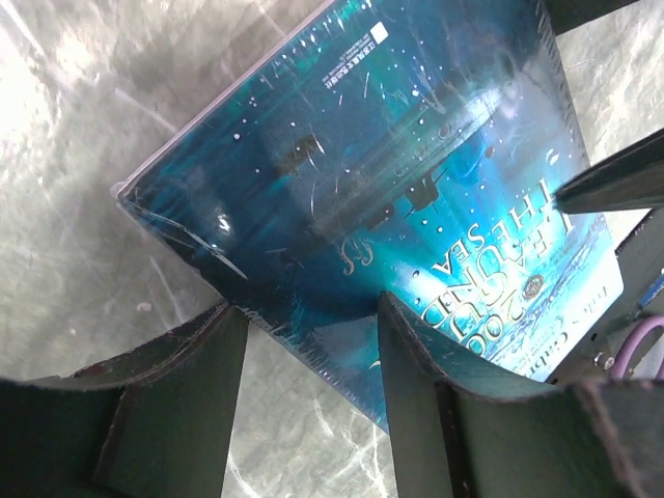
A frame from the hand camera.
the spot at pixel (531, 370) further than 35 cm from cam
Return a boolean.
False

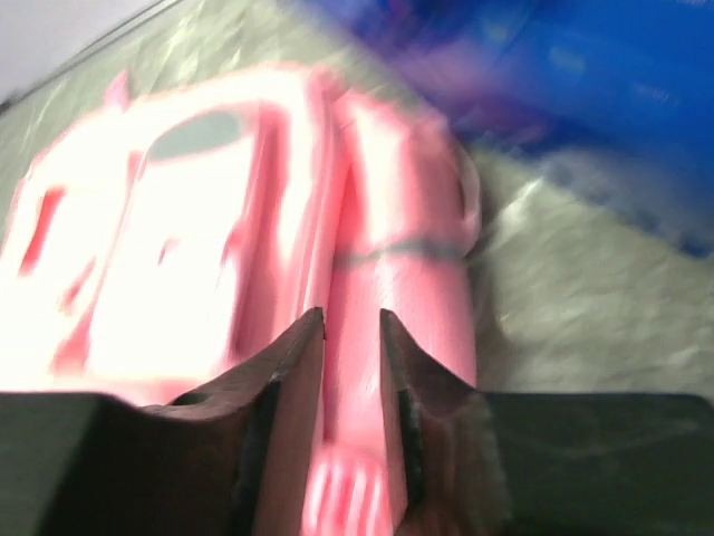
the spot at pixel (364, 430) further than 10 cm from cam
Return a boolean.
True

